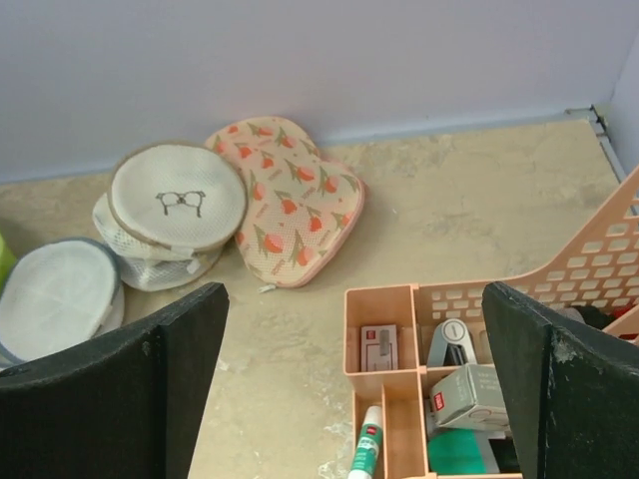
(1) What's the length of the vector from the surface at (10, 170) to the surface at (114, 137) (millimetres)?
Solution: about 230 millimetres
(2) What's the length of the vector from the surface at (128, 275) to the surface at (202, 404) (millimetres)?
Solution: about 468 millimetres
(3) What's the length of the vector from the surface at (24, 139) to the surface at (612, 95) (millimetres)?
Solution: about 926 millimetres
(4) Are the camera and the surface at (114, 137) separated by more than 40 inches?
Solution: no
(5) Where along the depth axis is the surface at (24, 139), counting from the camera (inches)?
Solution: about 29 inches
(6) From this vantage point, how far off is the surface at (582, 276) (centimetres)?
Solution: about 37 centimetres
